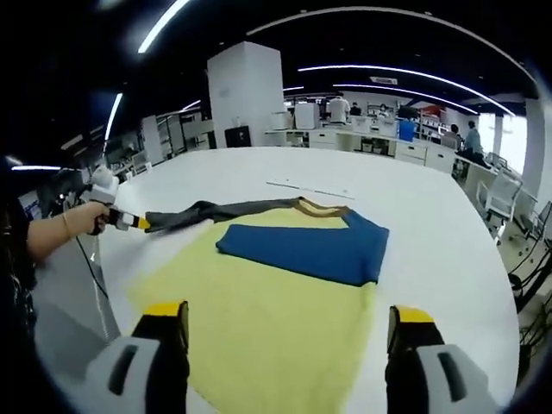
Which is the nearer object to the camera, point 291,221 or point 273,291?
point 273,291

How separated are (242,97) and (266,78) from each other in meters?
0.671

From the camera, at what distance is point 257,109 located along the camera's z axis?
259.4 cm

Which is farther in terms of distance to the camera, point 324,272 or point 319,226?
point 319,226

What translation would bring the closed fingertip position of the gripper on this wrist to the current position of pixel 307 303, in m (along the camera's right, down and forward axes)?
(0.018, 0.050, 0.086)

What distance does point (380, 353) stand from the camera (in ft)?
0.459

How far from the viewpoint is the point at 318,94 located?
4.997 meters

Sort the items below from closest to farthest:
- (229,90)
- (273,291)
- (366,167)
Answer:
(273,291) → (366,167) → (229,90)

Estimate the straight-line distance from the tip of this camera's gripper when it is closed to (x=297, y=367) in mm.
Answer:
101

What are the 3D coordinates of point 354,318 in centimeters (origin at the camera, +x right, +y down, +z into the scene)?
(8.5, 11.8, 18.5)

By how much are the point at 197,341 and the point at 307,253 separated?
8.40 inches

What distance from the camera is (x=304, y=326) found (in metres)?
0.187

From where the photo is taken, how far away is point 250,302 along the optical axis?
0.221 meters

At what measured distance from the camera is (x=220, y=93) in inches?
101.24

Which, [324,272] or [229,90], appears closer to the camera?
[324,272]

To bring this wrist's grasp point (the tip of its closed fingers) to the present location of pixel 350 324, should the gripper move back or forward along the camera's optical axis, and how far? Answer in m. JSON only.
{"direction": "forward", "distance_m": 0.052}

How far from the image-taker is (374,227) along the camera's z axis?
0.334 metres

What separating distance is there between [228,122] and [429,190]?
3.205m

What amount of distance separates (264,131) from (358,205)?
286.4cm

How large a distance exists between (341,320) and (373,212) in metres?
0.281

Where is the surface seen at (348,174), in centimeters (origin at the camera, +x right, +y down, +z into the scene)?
(22.9, -16.4, 60.3)

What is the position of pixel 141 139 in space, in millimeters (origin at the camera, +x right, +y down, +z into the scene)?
(-4583, -2620, 4052)

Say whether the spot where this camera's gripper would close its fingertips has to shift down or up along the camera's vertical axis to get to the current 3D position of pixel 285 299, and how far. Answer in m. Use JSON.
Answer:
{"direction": "down", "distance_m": 0.048}

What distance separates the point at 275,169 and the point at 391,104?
20.196 ft

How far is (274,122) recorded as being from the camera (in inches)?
100.65

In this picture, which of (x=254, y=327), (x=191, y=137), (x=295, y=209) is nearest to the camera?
(x=254, y=327)

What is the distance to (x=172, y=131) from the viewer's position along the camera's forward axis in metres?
4.581
